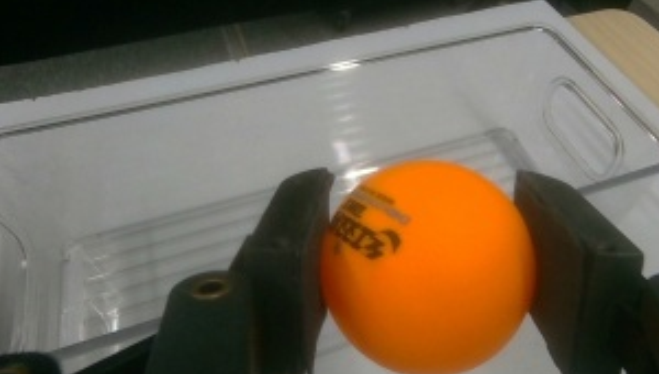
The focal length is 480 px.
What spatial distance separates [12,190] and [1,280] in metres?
0.037

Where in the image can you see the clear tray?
(185, 144)

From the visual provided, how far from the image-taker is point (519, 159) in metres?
0.265

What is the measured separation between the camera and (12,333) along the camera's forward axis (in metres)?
0.183

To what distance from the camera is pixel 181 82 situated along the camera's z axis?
0.315 m

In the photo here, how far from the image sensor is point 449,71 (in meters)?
0.231

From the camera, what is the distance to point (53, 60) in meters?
1.325

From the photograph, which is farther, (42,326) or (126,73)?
(126,73)

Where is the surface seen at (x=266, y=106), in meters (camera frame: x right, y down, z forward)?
(-0.027, -0.036, 0.216)

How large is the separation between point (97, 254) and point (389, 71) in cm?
16.3

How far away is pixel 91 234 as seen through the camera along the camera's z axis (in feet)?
0.807

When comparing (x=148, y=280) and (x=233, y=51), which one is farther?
(x=233, y=51)

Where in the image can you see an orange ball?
(429, 265)

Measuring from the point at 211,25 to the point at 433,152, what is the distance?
1124mm

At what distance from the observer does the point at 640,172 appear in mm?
167

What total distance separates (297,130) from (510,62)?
11.4 centimetres

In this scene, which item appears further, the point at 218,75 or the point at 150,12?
the point at 150,12

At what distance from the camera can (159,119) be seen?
204mm

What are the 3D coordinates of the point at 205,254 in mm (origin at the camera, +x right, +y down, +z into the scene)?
(-59, 32, 237)
